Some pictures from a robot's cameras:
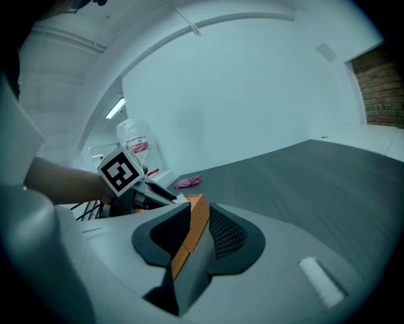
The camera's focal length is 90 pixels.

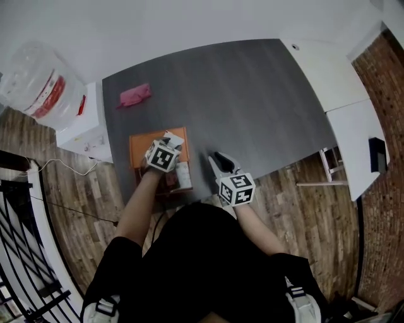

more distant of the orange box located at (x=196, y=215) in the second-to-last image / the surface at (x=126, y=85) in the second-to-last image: The surface at (x=126, y=85) in the second-to-last image.
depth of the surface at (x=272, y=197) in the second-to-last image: 24.0 centimeters.
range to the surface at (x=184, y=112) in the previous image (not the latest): 68.1 centimeters.
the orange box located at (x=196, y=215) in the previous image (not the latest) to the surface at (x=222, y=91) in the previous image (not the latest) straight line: 72.3 centimeters.
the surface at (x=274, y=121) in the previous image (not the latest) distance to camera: 54.6 centimeters.
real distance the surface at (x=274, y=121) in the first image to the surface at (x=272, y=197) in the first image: 55.9 centimeters.
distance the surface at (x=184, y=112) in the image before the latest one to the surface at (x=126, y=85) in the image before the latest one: 84.2 centimeters.
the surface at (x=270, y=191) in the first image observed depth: 26.9 centimeters.
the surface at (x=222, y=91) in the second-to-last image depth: 58.4 centimeters.
